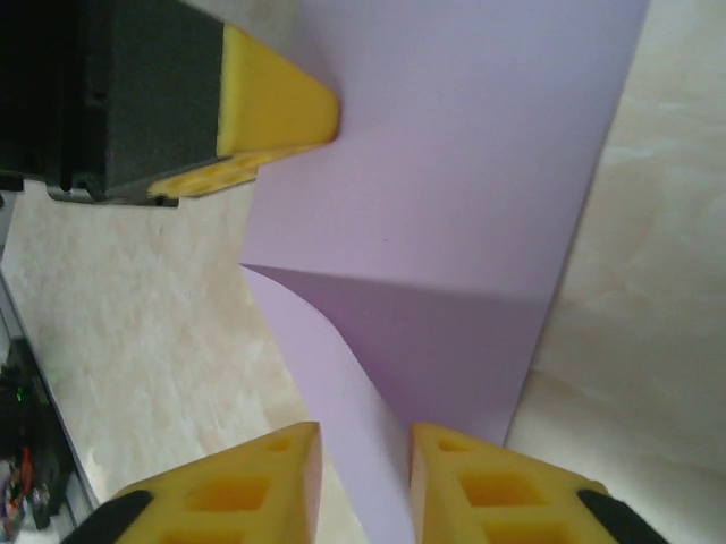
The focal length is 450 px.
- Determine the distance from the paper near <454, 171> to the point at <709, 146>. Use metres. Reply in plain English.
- roughly 0.07 m
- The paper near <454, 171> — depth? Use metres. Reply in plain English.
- About 0.14 m.
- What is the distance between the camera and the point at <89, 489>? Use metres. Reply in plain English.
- Close to 0.32 m.
